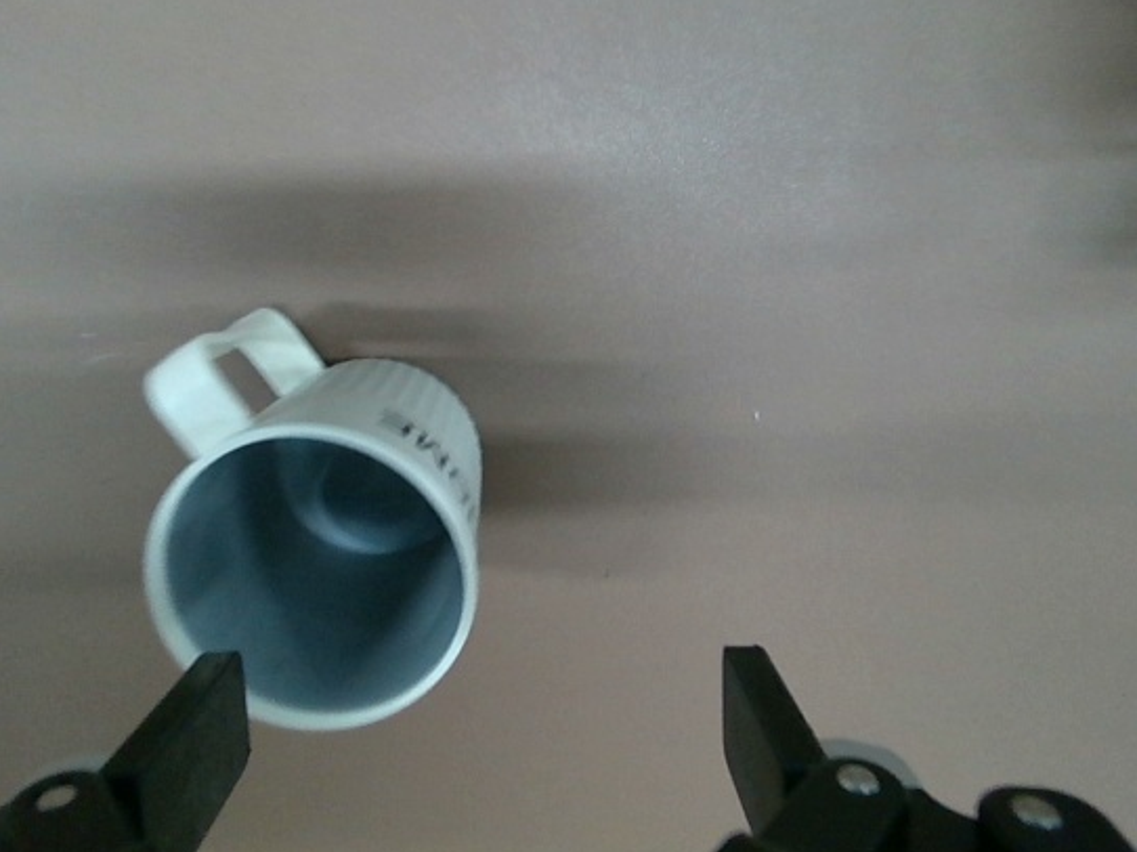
**Question:** need width of the cup
[mm] Number only.
**Answer:** 81

